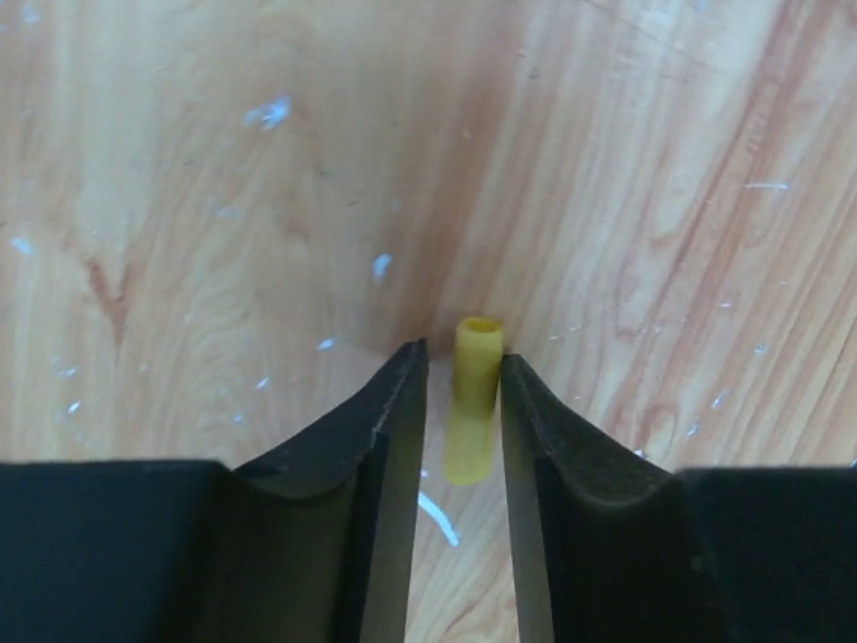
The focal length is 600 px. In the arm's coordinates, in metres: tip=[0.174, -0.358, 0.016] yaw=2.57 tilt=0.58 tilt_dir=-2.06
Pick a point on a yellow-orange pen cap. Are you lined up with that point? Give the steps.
Yellow-orange pen cap: pixel (478, 351)
Where the gripper would land: (459, 358)
Error right in the image ~ 0.005 m
Error up in the image ~ 0.004 m
Image right, in the arm's axes = (cos(yaw), sin(yaw)) = (cos(2.57), sin(2.57)) = (-0.841, 0.541)
Image up, in the arm's axes = (-sin(yaw), cos(yaw)) = (-0.541, -0.841)
Move = error right * image right + error up * image up = 0.005 * (-0.841, 0.541) + 0.004 * (-0.541, -0.841) = (-0.006, -0.001) m
New position = tip + move = (0.174, -0.358) + (-0.006, -0.001) = (0.168, -0.359) m
Distance to move = sqrt((-0.006)**2 + (-0.001)**2) = 0.006 m
Lined up (within 0.02 m)? 0.006 < 0.02, so yes
